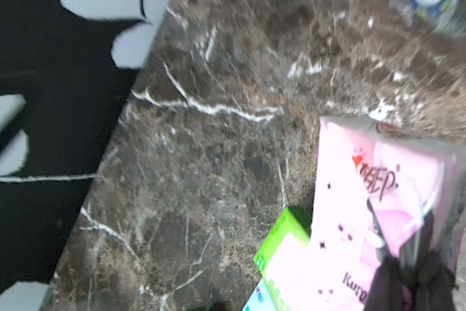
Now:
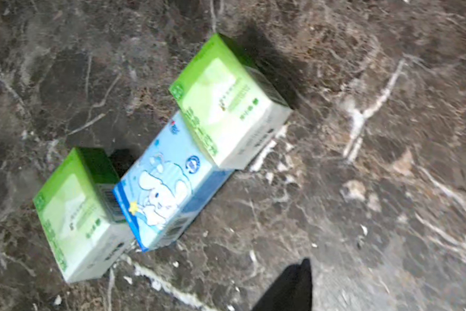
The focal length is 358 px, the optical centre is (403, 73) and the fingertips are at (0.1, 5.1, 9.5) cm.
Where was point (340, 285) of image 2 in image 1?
out of view
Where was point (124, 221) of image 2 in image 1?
out of view
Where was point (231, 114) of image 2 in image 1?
[305, 287]
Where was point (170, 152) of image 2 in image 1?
out of view
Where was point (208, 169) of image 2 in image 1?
out of view
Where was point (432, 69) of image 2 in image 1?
out of view
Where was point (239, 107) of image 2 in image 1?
[311, 281]
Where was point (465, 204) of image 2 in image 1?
out of view
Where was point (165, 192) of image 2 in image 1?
out of view
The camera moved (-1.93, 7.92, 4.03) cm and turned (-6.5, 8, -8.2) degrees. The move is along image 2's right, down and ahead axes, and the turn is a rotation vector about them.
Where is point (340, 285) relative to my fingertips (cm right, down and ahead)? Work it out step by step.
Match in image 1: out of view, so can't triangulate
Depth by eye ~ 21.7 cm
Right of the camera ~ -3.9 cm
Down from the camera ~ 12.0 cm
Offset = (right, down, depth) - fingertips = (-3.9, 12.0, 21.7) - (0.1, 5.1, 9.5) = (-4.0, 6.9, 12.2) cm
Between the fingers? no
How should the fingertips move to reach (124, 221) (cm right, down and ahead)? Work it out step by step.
Match in image 1: out of view, so can't triangulate
Depth by eye ~ 25.1 cm
Right of the camera ~ -19.7 cm
Down from the camera ~ 9.7 cm
Offset = (right, down, depth) - fingertips = (-19.7, 9.7, 25.1) - (0.1, 5.1, 9.5) = (-19.8, 4.6, 15.6) cm
Between the fingers? no
